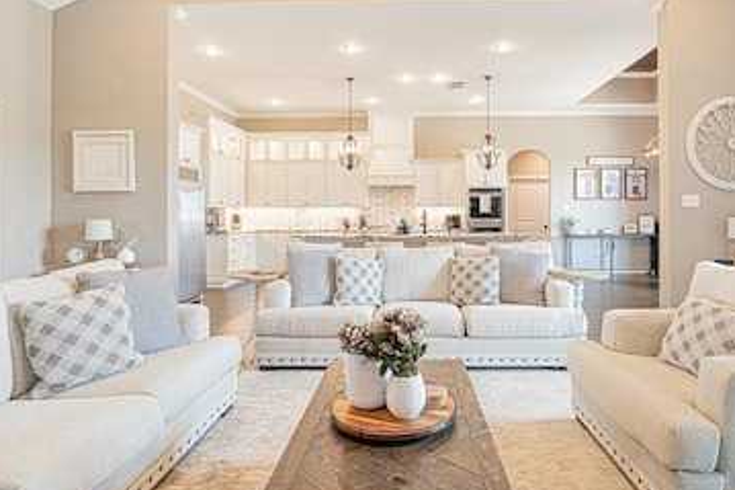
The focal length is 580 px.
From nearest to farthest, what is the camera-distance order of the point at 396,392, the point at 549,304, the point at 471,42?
the point at 396,392
the point at 549,304
the point at 471,42

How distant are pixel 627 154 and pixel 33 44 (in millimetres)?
8519

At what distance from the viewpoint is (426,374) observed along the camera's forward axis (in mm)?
2731

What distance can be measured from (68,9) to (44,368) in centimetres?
371

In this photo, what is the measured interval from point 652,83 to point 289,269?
23.1 ft

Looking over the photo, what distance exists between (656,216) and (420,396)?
907cm

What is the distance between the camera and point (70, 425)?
2.16 metres

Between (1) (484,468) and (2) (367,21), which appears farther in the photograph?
(2) (367,21)

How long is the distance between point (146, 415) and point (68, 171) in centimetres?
351

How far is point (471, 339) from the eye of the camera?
14.4 feet

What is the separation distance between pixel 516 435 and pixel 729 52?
144 inches

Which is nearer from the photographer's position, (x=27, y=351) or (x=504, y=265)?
(x=27, y=351)

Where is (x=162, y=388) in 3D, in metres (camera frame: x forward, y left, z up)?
(2.66, 0.86, -0.61)

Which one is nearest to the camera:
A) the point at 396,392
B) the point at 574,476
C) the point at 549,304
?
the point at 396,392

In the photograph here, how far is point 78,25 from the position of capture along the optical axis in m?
5.09

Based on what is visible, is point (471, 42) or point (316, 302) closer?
point (316, 302)

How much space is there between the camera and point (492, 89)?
792cm

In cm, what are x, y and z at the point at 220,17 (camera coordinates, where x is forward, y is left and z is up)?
(522, 129, 204)

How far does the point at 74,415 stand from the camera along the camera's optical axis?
7.44ft

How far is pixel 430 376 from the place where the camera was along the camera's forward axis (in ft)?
8.86

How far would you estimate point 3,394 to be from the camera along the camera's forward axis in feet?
8.27

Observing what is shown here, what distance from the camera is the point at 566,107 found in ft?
30.3

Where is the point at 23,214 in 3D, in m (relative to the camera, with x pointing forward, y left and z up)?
(4.99, 2.74, 0.27)
